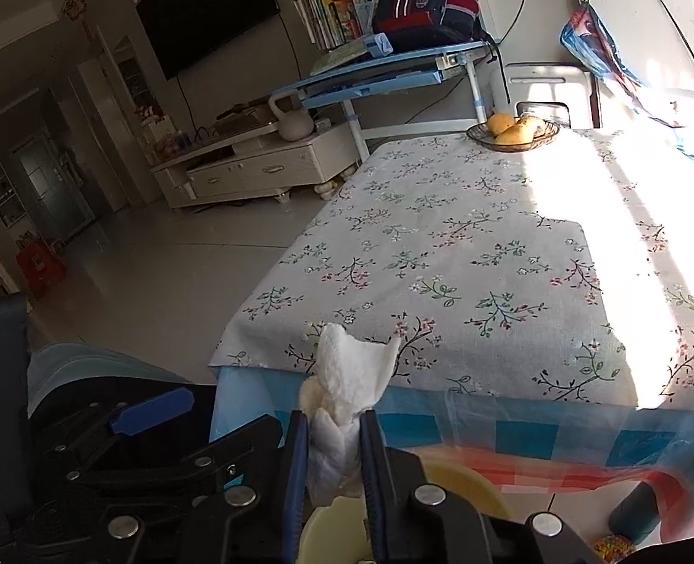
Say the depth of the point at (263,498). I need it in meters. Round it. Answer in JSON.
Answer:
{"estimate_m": 0.07}
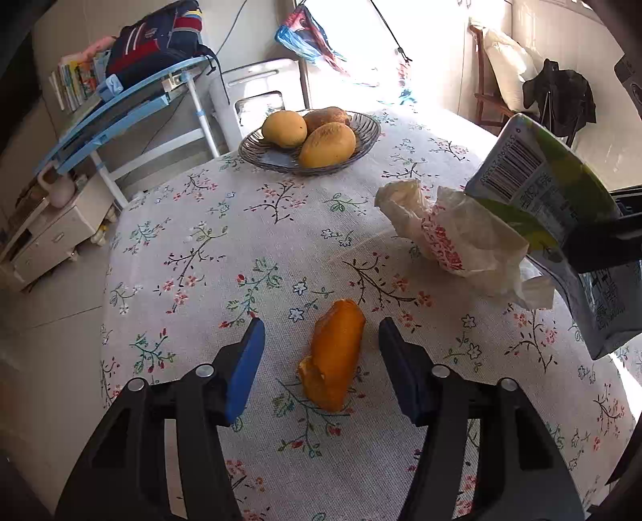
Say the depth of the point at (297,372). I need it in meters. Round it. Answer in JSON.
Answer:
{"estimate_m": 0.11}
